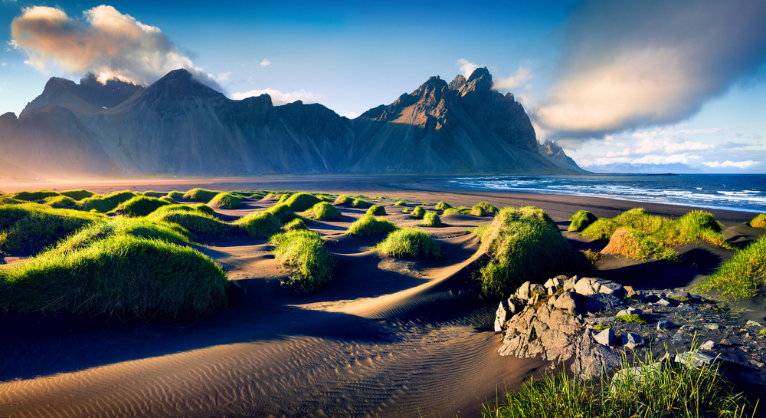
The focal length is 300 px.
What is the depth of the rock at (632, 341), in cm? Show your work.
Edges: (620, 335), (643, 345)
True size ≈ 28.3 cm
Apparent size = √((643 − 620)² + (345 − 335)²) = 25 px
Depth = focal length × true size ÷ apparent size = 300 × 28.3 ÷ 25 = 339.6 cm
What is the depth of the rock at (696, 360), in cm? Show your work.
Edges: (674, 357), (713, 361)
True size ≈ 34.6 cm
Apparent size = √((713 − 674)² + (361 − 357)²) = 39 px
Depth = focal length × true size ÷ apparent size = 300 × 34.6 ÷ 39 = 266.2 cm
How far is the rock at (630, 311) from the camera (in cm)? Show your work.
Edges: (616, 314), (642, 313)
True size ≈ 36.4 cm
Apparent size = √((642 − 616)² + (314 − 313)²) = 26 px
Depth = focal length × true size ÷ apparent size = 300 × 36.4 ÷ 26 = 420.0 cm
